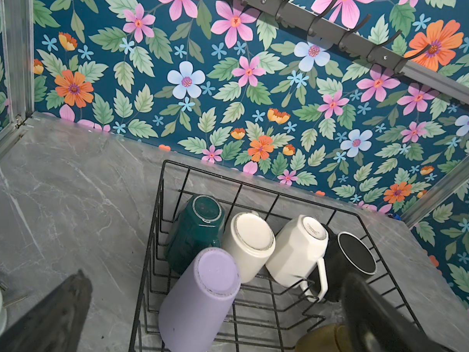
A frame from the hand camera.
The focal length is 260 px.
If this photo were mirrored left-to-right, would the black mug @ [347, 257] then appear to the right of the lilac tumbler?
no
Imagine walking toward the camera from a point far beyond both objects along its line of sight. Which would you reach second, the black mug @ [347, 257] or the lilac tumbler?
the lilac tumbler
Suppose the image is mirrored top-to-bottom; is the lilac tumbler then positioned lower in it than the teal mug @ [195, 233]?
no
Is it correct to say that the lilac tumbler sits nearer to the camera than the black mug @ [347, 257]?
yes
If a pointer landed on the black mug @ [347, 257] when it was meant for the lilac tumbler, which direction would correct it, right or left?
left
